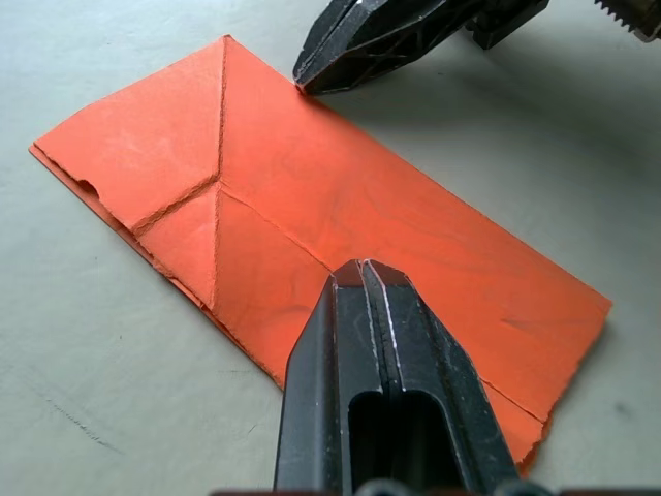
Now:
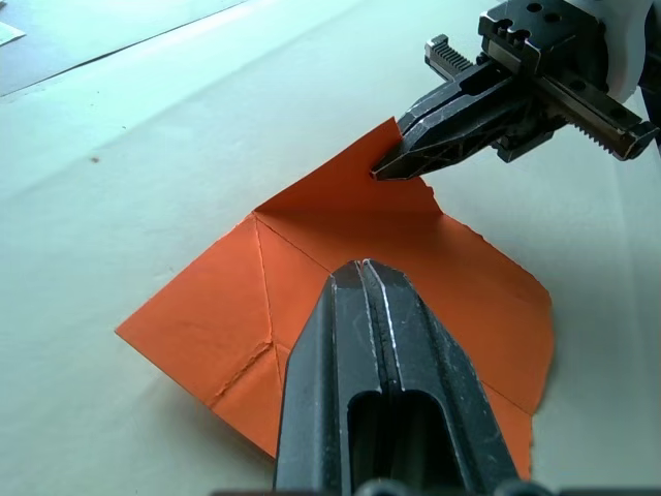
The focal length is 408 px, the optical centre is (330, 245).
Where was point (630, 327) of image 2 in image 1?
out of view
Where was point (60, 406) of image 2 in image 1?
[34, 239]
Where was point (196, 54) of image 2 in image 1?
out of view
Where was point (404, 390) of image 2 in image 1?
on the gripper
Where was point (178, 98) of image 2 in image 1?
out of view
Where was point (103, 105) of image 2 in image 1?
out of view
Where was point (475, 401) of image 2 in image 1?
on the gripper
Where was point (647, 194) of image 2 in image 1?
out of view
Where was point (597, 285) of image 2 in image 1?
out of view
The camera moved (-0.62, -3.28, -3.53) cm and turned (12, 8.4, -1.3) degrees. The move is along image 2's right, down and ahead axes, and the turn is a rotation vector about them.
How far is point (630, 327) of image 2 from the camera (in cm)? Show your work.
Same point in image 1: out of view, so can't triangulate
Depth by eye ≈ 19.9 cm
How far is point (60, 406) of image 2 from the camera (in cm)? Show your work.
Same point in image 1: (34, 239)
Lens distortion: small
Without the rotation = (34, 239) rotated by (-12, -8.4, 1.3) degrees = (-77, 322)
Parallax in x = -77 − 60 = -137 px
Pixels from centre = -77 − 330 = -407 px
Depth = (focal length × move right − pixels from centre × move ahead) / parallax = (408 × (-0.62) − (-407) × (-3.53)) / (-137) = (-252.96 − 1436.71) / (-137) = -1689.67 / (-137) = 12.3 cm
